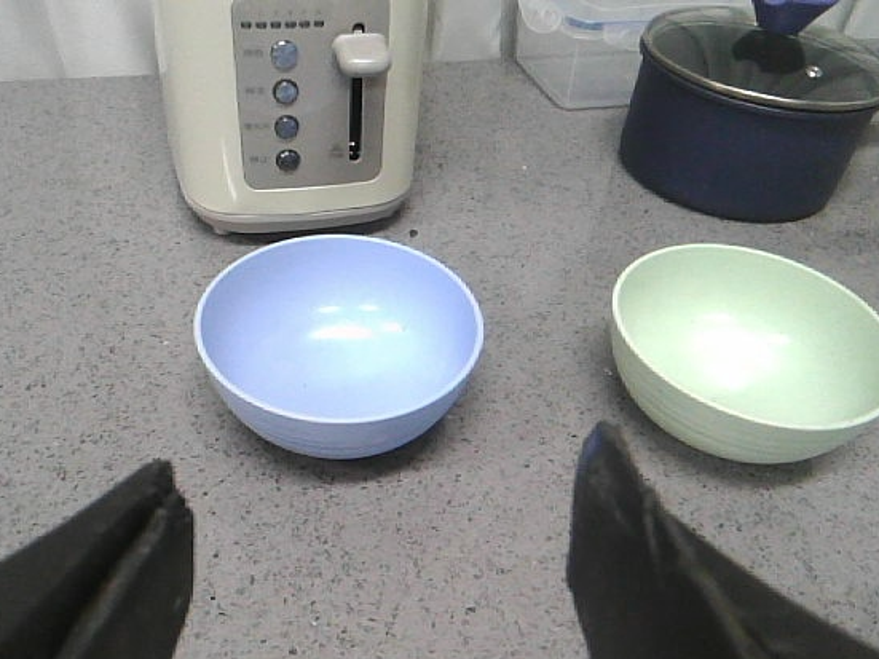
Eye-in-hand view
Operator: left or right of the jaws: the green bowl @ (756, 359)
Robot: Right
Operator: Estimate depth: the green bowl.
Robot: Roughly 429 millimetres
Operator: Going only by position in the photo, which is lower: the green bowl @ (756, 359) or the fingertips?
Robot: The fingertips
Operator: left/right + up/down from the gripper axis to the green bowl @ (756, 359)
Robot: Right by 199 millimetres, then down by 83 millimetres
